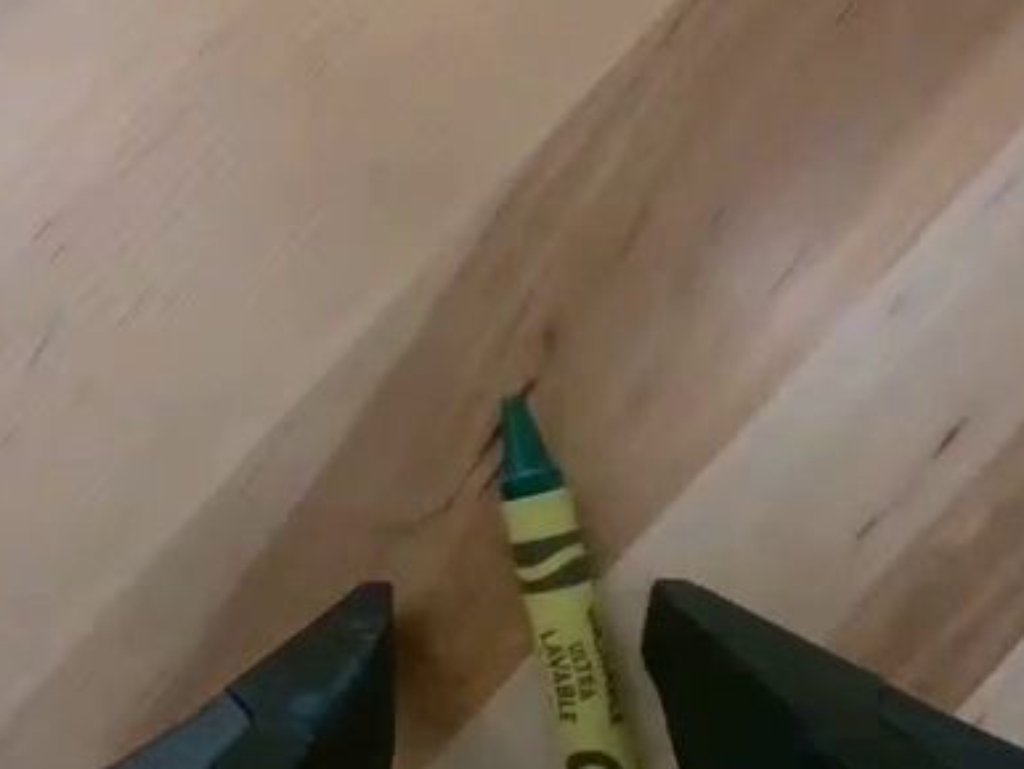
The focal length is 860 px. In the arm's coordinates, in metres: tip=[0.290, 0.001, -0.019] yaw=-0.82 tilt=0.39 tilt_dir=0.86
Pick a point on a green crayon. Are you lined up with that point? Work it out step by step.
Green crayon: pixel (566, 666)
Where the gripper would land: (538, 625)
Gap right in the image: about 0.002 m
Gap up in the image: about -0.003 m
Image right, in the arm's axes = (cos(yaw), sin(yaw)) = (cos(-0.82), sin(-0.82)) = (0.682, -0.731)
Image up, in the arm's axes = (-sin(yaw), cos(yaw)) = (0.731, 0.682)
Move = gap right * image right + gap up * image up = 0.002 * (0.682, -0.731) + (-0.003) * (0.731, 0.682) = (-0.001, -0.004) m
Goal = tip + move = (0.290, 0.001) + (-0.001, -0.004) = (0.289, -0.003) m
Length of the move = sqrt((-0.001)^2 + (-0.004)^2) = 0.004 m
Lined up (within 0.02 m)? 0.004 < 0.02, so yes
